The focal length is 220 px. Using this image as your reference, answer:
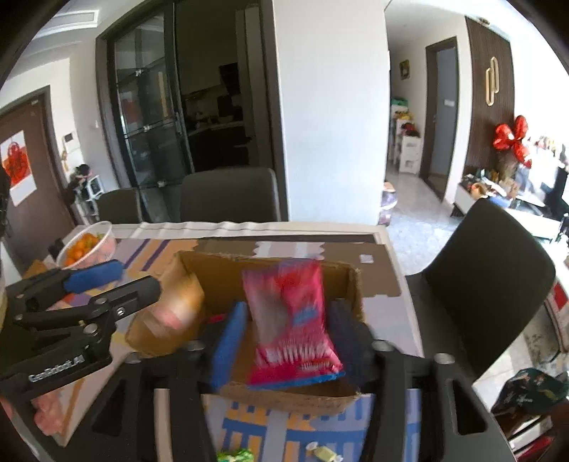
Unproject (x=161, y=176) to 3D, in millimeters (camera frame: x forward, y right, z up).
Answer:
(1560, -1063, 579)

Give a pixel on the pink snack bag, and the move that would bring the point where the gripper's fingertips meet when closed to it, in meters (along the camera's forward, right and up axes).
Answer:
[292, 320], offset (-0.024, 0.001, -0.001)

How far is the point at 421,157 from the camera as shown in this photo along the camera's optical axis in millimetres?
2701

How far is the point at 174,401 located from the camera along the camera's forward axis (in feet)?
0.145

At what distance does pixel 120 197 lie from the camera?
0.718 metres

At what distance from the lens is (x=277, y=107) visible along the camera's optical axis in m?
1.034

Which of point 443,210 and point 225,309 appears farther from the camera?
point 443,210

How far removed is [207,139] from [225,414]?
3.620 metres

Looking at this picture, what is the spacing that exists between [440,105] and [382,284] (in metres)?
3.373

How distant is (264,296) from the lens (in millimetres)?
115

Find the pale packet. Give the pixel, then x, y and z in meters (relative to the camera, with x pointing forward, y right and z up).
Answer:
(171, 313), at (0.251, -0.154, -0.090)

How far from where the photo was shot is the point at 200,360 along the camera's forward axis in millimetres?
65

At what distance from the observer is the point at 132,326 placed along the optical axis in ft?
0.593

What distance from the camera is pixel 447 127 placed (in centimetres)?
220.2

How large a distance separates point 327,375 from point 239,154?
11.388 feet

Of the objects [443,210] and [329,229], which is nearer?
[329,229]

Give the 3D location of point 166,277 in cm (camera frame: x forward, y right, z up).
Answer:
(24.8, -15.4, -4.2)

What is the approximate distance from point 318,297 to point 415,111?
3821 millimetres

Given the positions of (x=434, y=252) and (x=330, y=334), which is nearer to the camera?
(x=330, y=334)
